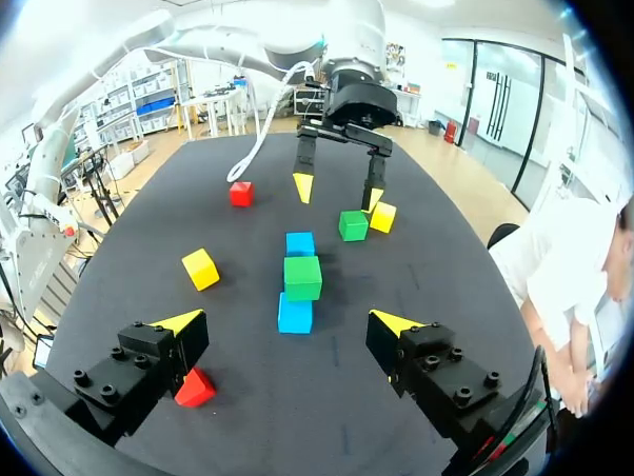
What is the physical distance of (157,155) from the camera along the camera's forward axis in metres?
2.40

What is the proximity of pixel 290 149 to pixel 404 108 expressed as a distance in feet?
14.90

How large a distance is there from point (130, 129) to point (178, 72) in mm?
1572

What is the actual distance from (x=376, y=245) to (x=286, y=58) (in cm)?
30.1

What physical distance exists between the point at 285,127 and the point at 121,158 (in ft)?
8.04

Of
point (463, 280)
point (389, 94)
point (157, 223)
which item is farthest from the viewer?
point (157, 223)

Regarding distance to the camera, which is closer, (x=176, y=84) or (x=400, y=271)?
(x=400, y=271)

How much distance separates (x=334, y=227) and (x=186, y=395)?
273 mm

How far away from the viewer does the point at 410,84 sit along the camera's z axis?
3.50m

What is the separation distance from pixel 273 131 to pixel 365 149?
2870 millimetres

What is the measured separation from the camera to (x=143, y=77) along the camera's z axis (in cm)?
237.1

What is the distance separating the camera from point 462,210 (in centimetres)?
182.9

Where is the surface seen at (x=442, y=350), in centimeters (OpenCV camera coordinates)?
(4.8, 4.2, 6.7)

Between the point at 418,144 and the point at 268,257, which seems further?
the point at 418,144

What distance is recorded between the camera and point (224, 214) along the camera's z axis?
0.33 meters

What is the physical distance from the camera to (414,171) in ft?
1.62

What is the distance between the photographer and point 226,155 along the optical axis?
49.3 cm

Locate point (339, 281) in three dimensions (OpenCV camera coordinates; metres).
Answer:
(0.026, 0.050, 0.252)

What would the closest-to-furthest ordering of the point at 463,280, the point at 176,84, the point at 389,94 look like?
1. the point at 389,94
2. the point at 463,280
3. the point at 176,84

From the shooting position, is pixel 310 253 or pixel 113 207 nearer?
pixel 310 253

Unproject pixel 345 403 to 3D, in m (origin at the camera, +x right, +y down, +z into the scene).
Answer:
(0.029, 0.144, 0.153)

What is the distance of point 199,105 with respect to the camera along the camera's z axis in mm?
3036

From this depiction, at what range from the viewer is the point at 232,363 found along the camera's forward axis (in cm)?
17.1
